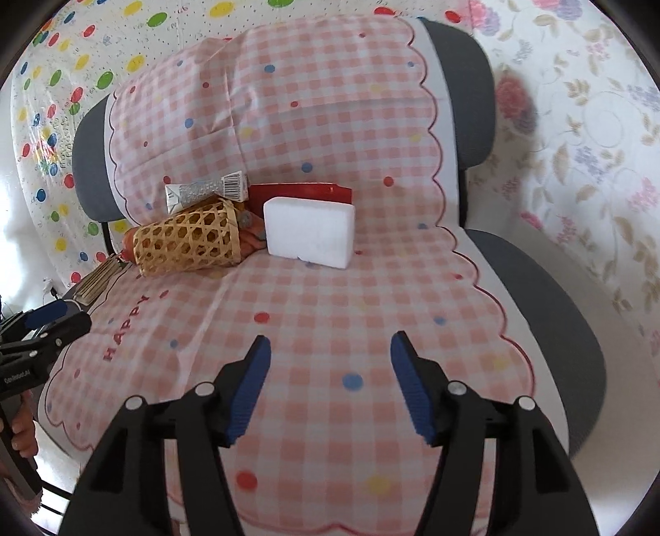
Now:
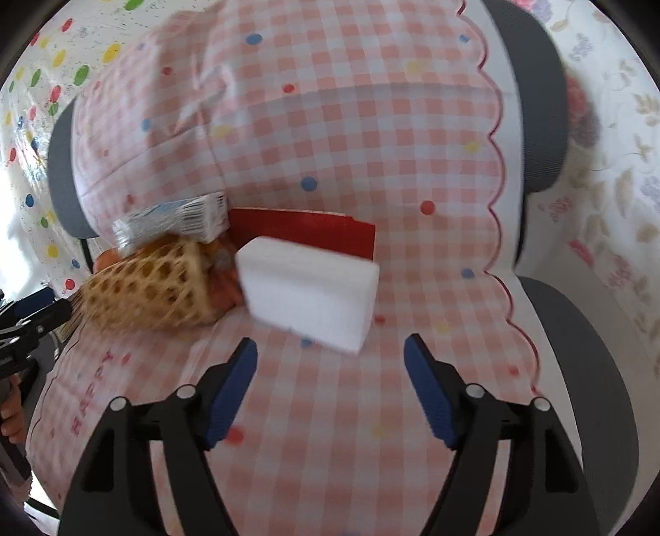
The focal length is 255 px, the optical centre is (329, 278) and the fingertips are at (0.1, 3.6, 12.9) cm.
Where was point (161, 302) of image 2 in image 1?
[203, 242]
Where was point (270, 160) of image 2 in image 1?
[280, 151]
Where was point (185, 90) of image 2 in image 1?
[220, 100]
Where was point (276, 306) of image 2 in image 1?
[288, 243]
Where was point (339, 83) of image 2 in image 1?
[326, 101]
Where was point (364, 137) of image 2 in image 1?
[343, 135]
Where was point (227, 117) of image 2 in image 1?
[252, 122]
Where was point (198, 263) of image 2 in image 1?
[233, 214]
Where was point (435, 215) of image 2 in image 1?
[394, 186]
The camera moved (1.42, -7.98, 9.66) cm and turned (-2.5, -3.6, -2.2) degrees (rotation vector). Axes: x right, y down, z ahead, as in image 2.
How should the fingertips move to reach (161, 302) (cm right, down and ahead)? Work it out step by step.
Match in image 1: (203, 242)
Lens distortion: too large to triangulate
Depth ~ 17.7 cm
Right of the camera ~ -13.9 cm
Down from the camera ~ 2.0 cm
From the fingertips = (right, down, depth) - fingertips = (-13.9, 2.0, 17.7) - (0.1, 3.6, 12.9) = (-14.0, -1.6, 4.8) cm
Between the fingers? no
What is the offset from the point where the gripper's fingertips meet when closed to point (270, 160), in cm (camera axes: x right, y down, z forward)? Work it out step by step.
Match in image 1: (280, 151)
Lens distortion: large, but it has little effect on this depth
Without the rotation = (280, 151) rotated by (2.5, 3.6, 2.2) degrees = (301, 137)
Parallax in x = 301 - 270 = 31 px
Pixels from centre = 301 - 329 = -28 px
Depth = (focal length * move right - pixels from centre * move ahead) / parallax = (255 * 1.42 - (-28) * 9.66) / 31 = (362.1 - (-270.48)) / 31 = 632.58 / 31 = 20.4 cm
Right of the camera ~ -5.2 cm
Down from the camera ~ -10.4 cm
From the fingertips = (right, down, depth) - fingertips = (-5.2, -10.4, 20.4) - (0.1, 3.6, 12.9) = (-5.3, -14.0, 7.5) cm
Between the fingers? no
